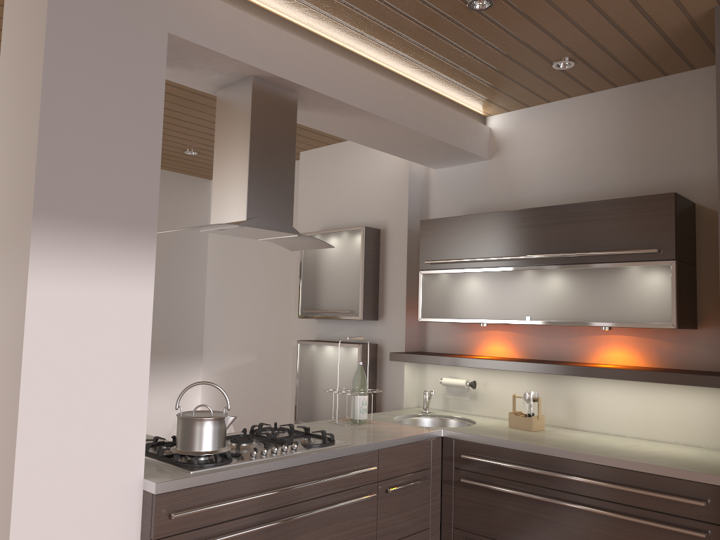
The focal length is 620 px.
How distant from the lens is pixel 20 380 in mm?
1794

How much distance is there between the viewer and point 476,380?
12.1 feet

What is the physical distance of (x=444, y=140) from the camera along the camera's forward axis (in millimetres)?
3410

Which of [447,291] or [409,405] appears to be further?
[409,405]

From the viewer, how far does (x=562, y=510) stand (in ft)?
8.91

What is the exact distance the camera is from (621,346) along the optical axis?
3.15 meters

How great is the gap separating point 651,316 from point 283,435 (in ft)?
5.69

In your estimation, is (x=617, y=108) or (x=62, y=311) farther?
(x=617, y=108)

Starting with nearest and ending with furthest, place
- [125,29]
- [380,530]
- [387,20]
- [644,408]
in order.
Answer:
[125,29] → [387,20] → [380,530] → [644,408]

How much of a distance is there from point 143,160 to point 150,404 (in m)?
3.64

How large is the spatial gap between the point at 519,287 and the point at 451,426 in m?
0.96

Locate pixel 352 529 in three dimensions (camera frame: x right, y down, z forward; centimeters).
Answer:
(-3, 111, 266)

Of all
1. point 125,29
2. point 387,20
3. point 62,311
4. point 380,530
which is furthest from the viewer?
point 380,530

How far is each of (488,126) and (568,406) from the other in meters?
1.70

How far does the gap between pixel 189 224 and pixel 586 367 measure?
149 inches

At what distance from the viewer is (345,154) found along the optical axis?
14.4 ft

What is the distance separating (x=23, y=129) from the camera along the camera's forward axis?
194cm

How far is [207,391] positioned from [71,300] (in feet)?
12.5

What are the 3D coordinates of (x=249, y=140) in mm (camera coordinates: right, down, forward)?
(-445, -524, 2521)

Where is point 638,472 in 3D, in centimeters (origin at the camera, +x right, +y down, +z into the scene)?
(112, 82, 252)

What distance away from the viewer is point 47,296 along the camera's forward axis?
6.07 ft

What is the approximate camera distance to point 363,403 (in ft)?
10.7
